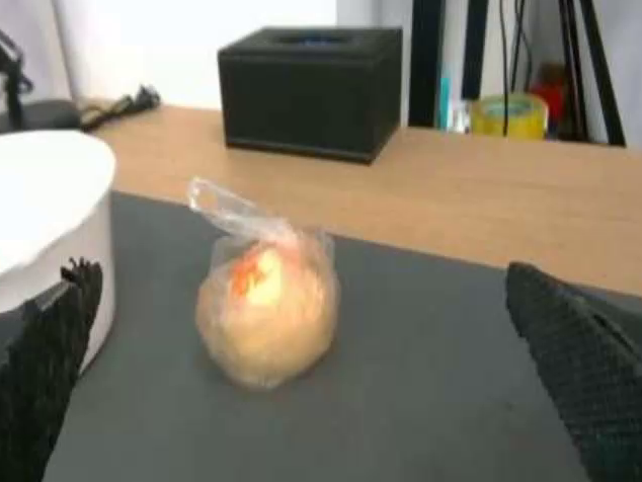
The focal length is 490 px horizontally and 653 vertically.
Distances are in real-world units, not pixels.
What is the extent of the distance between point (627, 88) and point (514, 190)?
92.68 inches

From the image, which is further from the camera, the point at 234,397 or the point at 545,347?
the point at 234,397

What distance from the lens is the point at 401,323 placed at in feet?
1.17

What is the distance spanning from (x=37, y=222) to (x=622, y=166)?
0.56 meters

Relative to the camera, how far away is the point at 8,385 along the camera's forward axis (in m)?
0.08

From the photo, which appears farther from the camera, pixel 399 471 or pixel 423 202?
pixel 423 202

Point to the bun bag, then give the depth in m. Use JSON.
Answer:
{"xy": [266, 306], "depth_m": 0.298}

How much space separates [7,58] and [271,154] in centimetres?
42.3

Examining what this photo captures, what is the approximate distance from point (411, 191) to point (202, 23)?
0.41 m

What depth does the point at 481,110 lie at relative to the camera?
921mm

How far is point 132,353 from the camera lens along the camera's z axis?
34.4 cm

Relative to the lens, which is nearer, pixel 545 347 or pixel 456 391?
pixel 545 347

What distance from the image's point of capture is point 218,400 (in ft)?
1.01

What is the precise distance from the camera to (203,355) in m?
0.34

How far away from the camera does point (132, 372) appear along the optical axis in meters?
0.33

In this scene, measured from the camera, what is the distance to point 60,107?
0.74 metres

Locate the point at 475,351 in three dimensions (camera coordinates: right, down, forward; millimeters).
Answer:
(100, 55, 334)

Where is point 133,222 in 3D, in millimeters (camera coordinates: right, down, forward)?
(-195, -14, 495)
